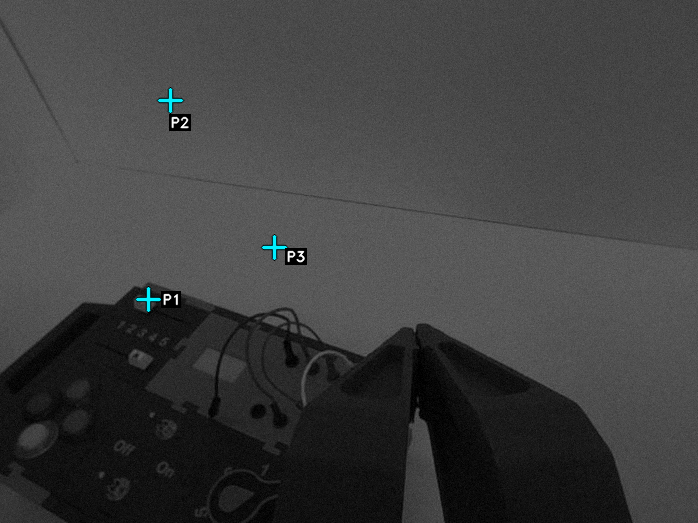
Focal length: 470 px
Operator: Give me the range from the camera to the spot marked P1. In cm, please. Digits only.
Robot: 52.4
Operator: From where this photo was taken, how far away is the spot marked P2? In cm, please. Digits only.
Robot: 77.0
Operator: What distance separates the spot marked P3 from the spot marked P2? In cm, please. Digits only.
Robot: 30.3
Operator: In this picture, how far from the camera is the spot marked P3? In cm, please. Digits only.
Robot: 70.9
